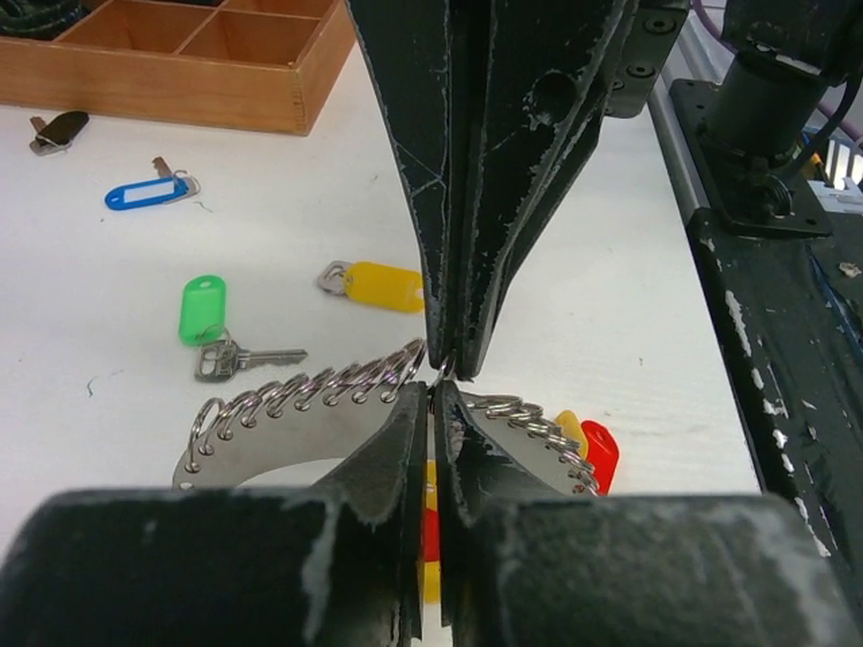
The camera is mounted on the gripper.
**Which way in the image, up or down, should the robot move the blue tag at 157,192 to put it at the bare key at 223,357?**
down

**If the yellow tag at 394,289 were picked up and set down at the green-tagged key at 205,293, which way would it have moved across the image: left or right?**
left

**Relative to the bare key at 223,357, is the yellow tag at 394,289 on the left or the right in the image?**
right

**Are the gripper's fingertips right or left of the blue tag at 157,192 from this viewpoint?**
right

